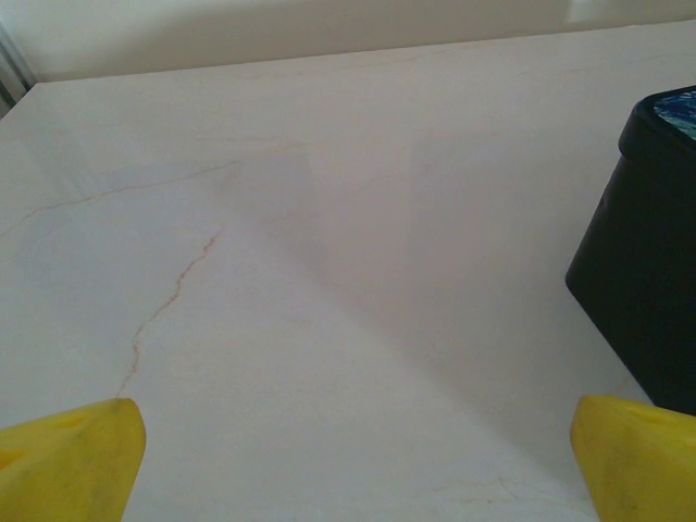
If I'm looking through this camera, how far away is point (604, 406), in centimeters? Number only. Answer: 8.3
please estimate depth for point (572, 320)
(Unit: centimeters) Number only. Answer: 18.3
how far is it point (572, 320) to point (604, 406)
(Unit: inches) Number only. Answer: 4.3
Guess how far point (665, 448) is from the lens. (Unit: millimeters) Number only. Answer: 68
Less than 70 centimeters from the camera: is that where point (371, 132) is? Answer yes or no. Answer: yes
